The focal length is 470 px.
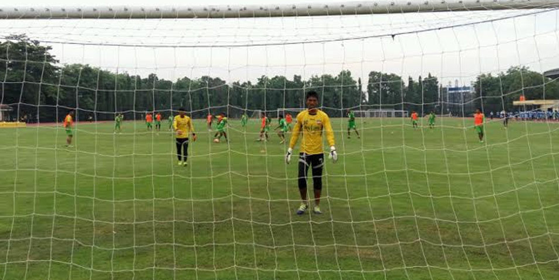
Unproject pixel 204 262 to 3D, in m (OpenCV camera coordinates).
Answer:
(-0.80, 1.29, 5.00)

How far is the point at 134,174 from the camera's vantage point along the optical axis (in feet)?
37.5

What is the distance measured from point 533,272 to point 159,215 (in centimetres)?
495

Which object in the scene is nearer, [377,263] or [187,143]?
[377,263]

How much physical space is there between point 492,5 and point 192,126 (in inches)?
340

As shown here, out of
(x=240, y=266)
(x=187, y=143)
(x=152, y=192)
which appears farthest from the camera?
(x=187, y=143)

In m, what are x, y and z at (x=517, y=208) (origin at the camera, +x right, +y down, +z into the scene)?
(3.74, 1.08, 7.48)

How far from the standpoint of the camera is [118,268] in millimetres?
4804

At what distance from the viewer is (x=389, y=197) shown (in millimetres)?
8266

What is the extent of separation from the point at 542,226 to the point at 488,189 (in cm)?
307

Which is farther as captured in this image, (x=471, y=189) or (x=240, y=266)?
(x=471, y=189)

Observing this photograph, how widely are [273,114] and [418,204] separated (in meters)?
2.79

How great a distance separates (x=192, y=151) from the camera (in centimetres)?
1789

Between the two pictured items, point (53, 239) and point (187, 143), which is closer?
point (53, 239)

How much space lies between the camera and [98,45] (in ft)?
17.8

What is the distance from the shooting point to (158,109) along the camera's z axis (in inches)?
252

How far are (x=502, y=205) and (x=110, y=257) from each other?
6.08 metres

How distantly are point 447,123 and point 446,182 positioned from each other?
2.37 m

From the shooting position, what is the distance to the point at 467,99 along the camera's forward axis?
7542mm

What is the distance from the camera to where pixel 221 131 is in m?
18.8

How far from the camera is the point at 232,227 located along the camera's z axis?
20.9 feet

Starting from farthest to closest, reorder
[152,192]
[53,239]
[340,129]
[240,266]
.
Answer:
[152,192] > [340,129] > [53,239] > [240,266]

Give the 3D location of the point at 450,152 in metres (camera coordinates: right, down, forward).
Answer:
(5.78, 0.41, 16.05)
